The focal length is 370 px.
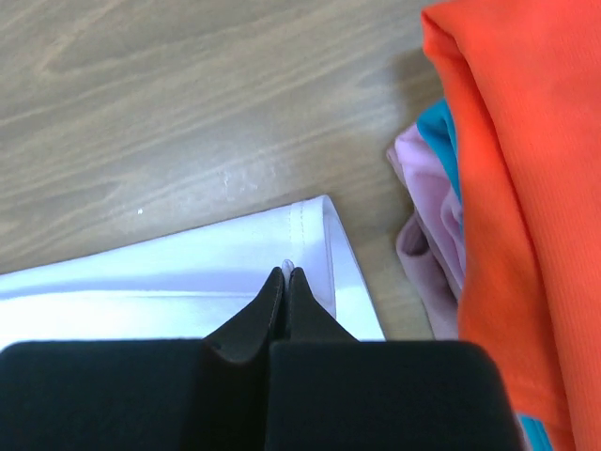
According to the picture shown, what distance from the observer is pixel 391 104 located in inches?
7.28

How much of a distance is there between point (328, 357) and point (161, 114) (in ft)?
0.657

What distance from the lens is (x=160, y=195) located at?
0.210 meters

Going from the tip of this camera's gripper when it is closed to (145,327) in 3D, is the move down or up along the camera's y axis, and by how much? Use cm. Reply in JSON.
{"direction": "down", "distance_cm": 4.3}

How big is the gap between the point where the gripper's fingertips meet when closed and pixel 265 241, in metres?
0.060

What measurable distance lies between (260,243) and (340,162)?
0.206 ft

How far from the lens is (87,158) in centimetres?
21.2

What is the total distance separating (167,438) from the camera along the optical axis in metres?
0.030

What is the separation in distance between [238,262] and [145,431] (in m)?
0.183

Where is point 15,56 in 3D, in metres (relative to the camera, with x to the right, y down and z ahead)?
(-0.162, -0.096, 0.205)

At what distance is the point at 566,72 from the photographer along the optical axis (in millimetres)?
106

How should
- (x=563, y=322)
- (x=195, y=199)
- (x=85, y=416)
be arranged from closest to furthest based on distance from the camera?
1. (x=85, y=416)
2. (x=563, y=322)
3. (x=195, y=199)

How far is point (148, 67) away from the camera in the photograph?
0.646ft

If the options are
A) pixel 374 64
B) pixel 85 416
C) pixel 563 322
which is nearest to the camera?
pixel 85 416

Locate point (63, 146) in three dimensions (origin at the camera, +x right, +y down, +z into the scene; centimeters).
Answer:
(-13.9, -4.7, 21.2)

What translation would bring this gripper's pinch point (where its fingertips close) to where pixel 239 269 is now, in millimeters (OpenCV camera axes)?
(-30, 4, 62)

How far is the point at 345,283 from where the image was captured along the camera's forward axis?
0.204m

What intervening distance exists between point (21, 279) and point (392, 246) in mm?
231

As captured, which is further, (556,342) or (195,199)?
(195,199)

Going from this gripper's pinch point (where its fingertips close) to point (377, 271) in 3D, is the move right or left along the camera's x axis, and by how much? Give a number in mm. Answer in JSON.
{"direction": "right", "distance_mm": 47}

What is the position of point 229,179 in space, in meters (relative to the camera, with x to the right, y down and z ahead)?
(-0.040, -0.026, 0.203)

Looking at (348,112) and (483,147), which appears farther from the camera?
(348,112)

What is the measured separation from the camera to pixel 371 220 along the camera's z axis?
0.648 feet

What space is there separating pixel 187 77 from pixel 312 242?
111 millimetres

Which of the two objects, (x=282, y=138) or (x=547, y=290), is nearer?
(x=547, y=290)

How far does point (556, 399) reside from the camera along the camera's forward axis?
0.399 feet
